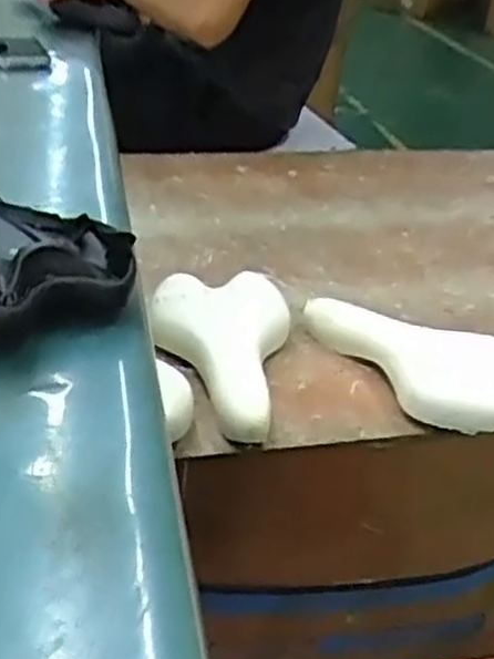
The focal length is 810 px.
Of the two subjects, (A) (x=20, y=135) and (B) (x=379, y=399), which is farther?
(A) (x=20, y=135)

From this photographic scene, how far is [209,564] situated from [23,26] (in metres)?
1.34

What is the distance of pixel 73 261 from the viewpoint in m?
0.61

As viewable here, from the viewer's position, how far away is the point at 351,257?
1213mm

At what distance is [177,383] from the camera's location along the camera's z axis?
2.613 feet

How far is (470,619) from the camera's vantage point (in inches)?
45.33

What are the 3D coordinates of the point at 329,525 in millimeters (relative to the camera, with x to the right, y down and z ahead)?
(97, 230, 940)

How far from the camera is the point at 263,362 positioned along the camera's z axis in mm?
878

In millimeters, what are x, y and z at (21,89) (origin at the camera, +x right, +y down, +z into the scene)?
(-337, -356, 1230)

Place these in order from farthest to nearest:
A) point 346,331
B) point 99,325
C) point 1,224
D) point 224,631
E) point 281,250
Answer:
1. point 281,250
2. point 224,631
3. point 346,331
4. point 1,224
5. point 99,325

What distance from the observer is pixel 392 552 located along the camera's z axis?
0.98 metres

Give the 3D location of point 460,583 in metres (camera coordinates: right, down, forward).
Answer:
(0.277, 0.329, 1.043)

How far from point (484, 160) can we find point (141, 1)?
713 mm

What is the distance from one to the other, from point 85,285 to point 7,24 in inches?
59.47

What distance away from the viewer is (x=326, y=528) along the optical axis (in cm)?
94.4

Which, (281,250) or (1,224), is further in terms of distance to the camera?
(281,250)

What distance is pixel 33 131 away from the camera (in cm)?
125.6

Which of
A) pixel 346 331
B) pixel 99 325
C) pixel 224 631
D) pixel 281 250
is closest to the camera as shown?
pixel 99 325

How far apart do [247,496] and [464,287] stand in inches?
17.15

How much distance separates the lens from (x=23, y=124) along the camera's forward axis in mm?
1273

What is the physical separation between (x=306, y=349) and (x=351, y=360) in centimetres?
5.4

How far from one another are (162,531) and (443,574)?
68.8cm

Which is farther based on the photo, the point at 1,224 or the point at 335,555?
the point at 335,555
